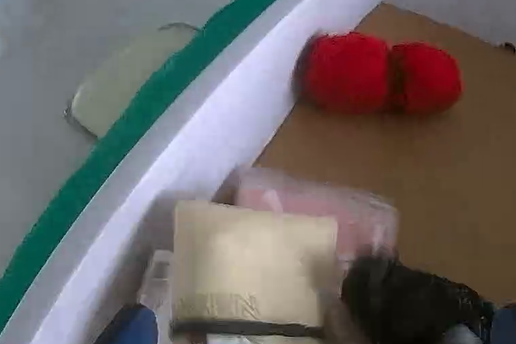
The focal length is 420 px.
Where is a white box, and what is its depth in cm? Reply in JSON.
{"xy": [207, 103], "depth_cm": 21.3}
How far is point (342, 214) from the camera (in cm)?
25.3
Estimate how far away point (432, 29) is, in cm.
40.4
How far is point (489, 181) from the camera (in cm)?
29.9
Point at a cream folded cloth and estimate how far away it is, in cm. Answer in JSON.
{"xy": [249, 334], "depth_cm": 16.9}
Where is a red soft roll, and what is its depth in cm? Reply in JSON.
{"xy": [377, 72], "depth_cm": 30.0}
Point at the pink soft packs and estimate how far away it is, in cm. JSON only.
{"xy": [350, 214], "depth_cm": 25.4}
